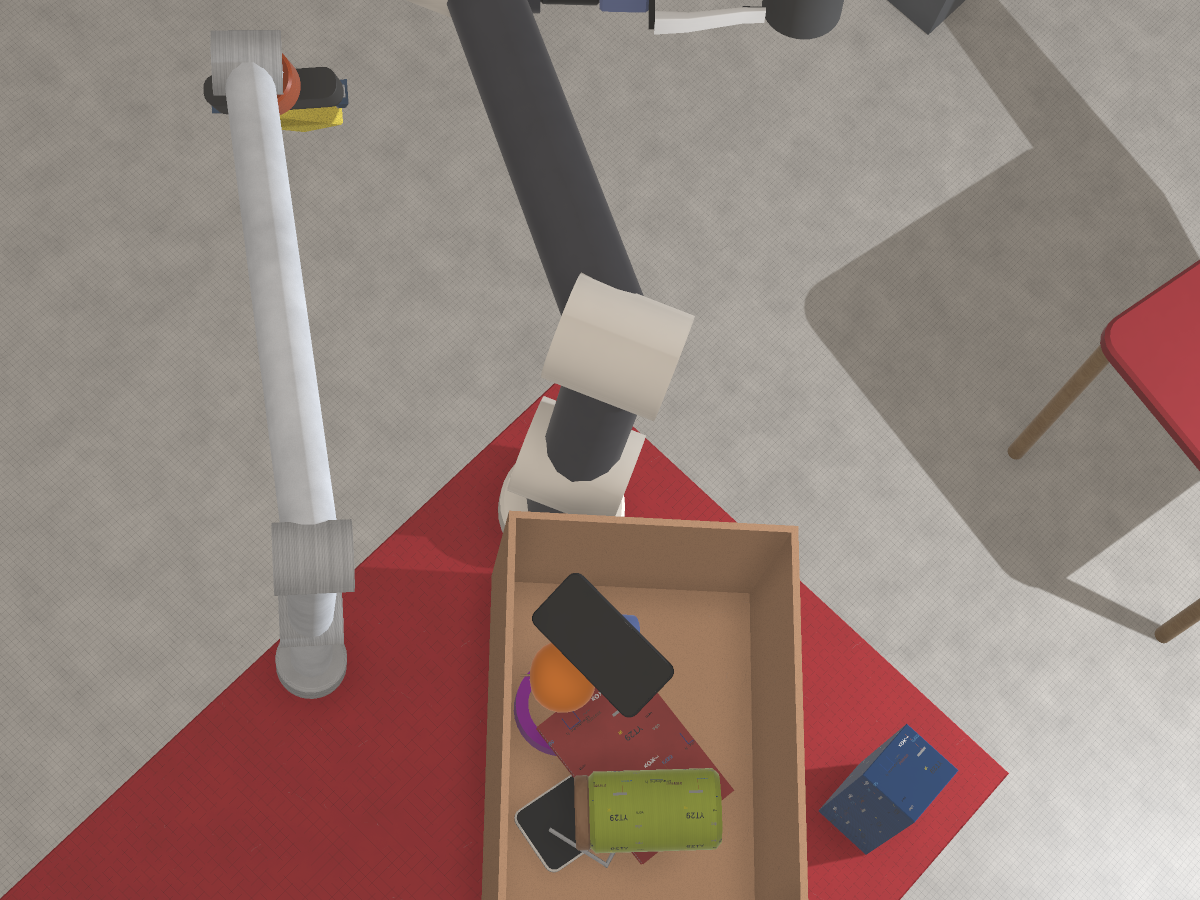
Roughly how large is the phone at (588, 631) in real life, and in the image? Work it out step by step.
True span ≈ 14.9 cm
Endpoints: (551, 594), (653, 696)
Span in pixels = √((653 − 551)² + (696 − 594)²) = 144 px
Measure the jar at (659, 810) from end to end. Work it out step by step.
True span ≈ 14.9 cm
Endpoints: (575, 813), (721, 808)
Span in pixels = √((721 − 575)² + (813 − 808)²) = 146 px
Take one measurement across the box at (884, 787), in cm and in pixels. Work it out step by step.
True span ≈ 7.7 cm
Endpoints: (859, 765), (917, 817)
Span in pixels = √((917 − 859)² + (817 − 765)²) = 78 px
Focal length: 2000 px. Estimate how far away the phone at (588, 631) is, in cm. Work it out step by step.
Distance from the camera = focal length × true span ÷ span in pixels = 2000 × 14.9 ÷ 144 = 206.9 cm
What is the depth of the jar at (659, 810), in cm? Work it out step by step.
Distance from the camera = focal length × true span ÷ span in pixels = 2000 × 14.9 ÷ 146 = 204.1 cm
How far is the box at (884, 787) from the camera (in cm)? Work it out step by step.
Distance from the camera = focal length × true span ÷ span in pixels = 2000 × 7.7 ÷ 78 = 197.4 cm
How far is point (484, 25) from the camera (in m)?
2.059
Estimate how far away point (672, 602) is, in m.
2.254
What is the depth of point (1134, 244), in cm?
351.2
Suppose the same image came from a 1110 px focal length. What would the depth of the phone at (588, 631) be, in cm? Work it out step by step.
Distance from the camera = focal length × true span ÷ span in pixels = 1110 × 14.9 ÷ 144 = 114.9 cm
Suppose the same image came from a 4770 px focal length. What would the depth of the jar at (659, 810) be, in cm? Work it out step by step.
Distance from the camera = focal length × true span ÷ span in pixels = 4770 × 14.9 ÷ 146 = 486.8 cm
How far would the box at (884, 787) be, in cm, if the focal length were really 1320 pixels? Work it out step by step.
Distance from the camera = focal length × true span ÷ span in pixels = 1320 × 7.7 ÷ 78 = 130.3 cm
